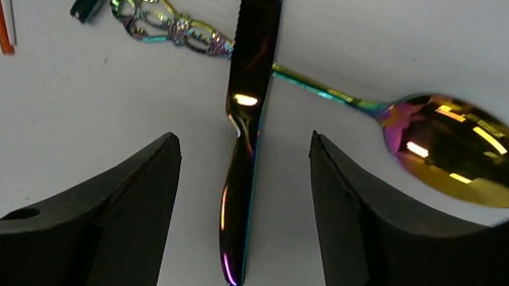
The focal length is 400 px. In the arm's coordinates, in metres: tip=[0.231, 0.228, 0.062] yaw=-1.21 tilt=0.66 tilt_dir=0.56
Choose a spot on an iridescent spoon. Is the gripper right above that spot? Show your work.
Iridescent spoon: at (447, 141)
Where the gripper would land: (263, 110)
Offset right in the image ≈ 0.081 m
Offset up in the image ≈ -0.005 m
Image right, in the arm's axes = (cos(yaw), sin(yaw)) = (cos(-1.21), sin(-1.21)) = (0.353, -0.936)
Image up, in the arm's axes = (-sin(yaw), cos(yaw)) = (0.936, 0.353)
Move = offset right × image right + offset up × image up = 0.081 × (0.353, -0.936) + (-0.005) × (0.936, 0.353) = (0.024, -0.078) m
New position = tip + move = (0.231, 0.228) + (0.024, -0.078) = (0.255, 0.150) m
Length of the move = √(0.024² + (-0.078)²) = 0.082 m
Lined up (within 0.02 m)? 0.082 ≥ 0.02, so no
